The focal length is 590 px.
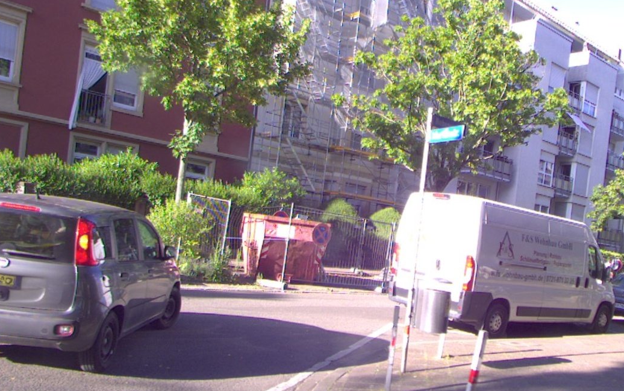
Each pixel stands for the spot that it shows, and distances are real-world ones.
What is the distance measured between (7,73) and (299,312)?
21036 millimetres

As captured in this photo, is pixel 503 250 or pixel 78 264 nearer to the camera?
pixel 78 264

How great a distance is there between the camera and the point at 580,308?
39.5 ft

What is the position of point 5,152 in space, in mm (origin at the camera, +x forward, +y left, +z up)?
(18140, 8385, 1061)

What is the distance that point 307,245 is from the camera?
620 inches

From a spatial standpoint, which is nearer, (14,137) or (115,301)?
(115,301)

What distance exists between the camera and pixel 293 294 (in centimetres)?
1491

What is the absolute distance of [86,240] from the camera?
18.5 ft

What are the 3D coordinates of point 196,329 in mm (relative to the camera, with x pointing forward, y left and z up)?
(8566, 1599, -1817)

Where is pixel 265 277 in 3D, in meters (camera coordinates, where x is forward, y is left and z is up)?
(16.24, 1.19, -2.15)

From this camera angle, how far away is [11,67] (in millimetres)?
22092

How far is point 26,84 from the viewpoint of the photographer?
22.1 metres

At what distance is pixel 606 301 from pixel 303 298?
7091 mm

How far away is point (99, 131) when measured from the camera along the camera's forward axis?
23.3 m

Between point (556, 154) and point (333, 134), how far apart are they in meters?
17.3

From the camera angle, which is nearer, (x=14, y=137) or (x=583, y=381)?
(x=583, y=381)

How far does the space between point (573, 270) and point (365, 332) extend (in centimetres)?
500

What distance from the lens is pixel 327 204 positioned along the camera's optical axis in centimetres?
2676

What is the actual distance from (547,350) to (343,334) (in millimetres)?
3380

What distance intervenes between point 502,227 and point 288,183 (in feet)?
44.5

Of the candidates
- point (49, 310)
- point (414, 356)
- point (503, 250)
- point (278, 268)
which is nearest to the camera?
point (49, 310)

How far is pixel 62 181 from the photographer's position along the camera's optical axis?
18.6 m

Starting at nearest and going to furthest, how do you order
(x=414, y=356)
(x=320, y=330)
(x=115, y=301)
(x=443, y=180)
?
(x=115, y=301) → (x=414, y=356) → (x=320, y=330) → (x=443, y=180)
